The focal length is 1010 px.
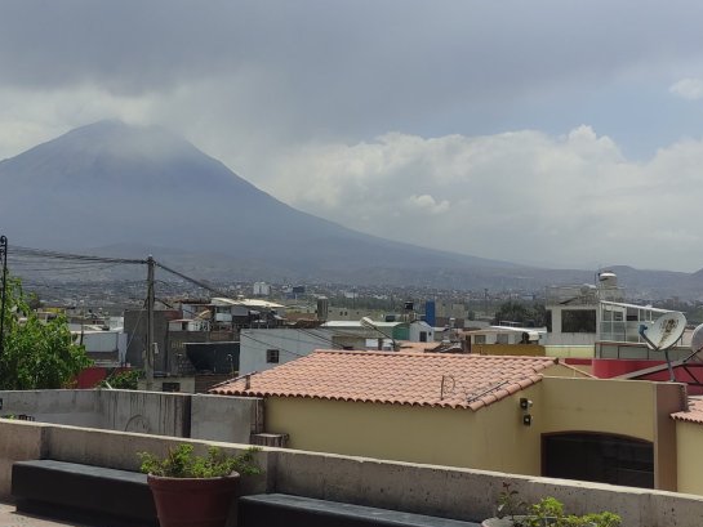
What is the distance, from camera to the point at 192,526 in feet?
30.0

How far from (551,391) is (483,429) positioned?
286cm

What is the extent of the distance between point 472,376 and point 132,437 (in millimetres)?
11422

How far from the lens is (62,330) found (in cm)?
3161

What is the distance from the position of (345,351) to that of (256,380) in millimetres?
2392

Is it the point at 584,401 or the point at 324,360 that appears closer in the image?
the point at 584,401

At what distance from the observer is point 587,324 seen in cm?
5649

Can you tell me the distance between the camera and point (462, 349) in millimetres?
46285

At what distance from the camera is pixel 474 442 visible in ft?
64.1

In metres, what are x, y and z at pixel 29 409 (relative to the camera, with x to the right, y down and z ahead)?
(-7.13, 3.22, 22.30)

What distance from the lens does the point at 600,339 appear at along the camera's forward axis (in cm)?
5040

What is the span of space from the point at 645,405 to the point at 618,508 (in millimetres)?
13478

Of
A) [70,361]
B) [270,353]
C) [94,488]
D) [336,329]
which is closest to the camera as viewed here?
[94,488]

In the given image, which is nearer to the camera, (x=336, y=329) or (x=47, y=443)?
(x=47, y=443)

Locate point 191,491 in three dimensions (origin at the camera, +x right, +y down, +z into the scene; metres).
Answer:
(-1.43, 2.03, 9.08)

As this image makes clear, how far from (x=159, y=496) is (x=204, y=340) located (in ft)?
166

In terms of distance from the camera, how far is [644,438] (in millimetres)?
20377

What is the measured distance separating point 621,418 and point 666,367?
738 cm

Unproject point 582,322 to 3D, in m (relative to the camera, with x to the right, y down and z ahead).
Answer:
(12.72, 3.27, 56.73)

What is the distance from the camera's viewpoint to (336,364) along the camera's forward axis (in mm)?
24708

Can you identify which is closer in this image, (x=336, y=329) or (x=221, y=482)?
(x=221, y=482)

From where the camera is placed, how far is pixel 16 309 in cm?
3082

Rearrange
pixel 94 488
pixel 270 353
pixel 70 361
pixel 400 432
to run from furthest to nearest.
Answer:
1. pixel 270 353
2. pixel 70 361
3. pixel 400 432
4. pixel 94 488
